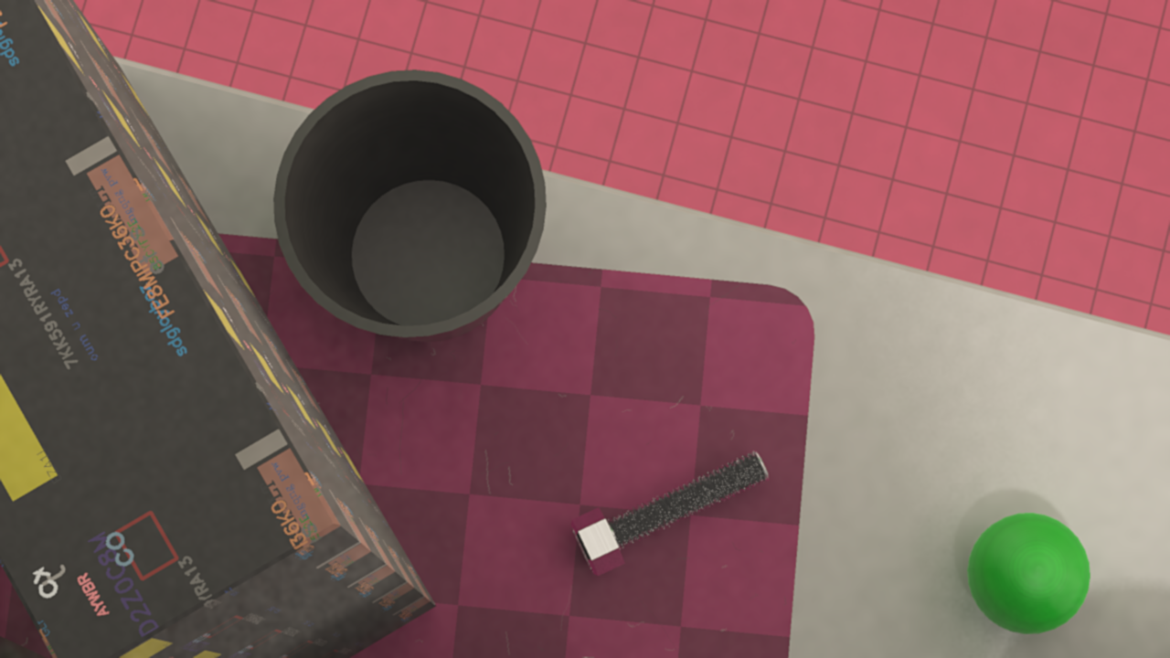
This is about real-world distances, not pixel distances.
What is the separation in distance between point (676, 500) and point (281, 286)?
134mm

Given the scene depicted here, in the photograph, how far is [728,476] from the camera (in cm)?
73.9

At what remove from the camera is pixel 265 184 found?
76.6 centimetres

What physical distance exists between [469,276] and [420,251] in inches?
0.64

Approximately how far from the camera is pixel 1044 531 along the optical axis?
717 mm

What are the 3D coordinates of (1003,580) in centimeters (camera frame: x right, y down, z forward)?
(11.7, 7.1, 71.4)

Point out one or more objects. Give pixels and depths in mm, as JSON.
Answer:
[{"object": "cup", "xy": [410, 205], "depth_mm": 760}, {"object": "bolt", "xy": [677, 504], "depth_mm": 738}]

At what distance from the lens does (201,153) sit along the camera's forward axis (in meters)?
0.767

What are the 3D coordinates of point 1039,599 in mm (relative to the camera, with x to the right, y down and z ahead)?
(127, 75, 712)

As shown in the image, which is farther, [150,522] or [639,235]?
[639,235]

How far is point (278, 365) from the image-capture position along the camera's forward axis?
0.623 meters

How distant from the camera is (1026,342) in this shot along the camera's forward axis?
29.80 inches

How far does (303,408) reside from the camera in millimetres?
624

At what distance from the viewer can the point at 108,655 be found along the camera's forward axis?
45.9cm

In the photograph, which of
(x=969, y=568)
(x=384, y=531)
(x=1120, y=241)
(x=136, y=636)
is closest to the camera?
(x=136, y=636)

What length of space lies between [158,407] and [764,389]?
31.7 cm

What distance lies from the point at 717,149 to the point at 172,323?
1249mm

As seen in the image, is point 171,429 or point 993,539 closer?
point 171,429
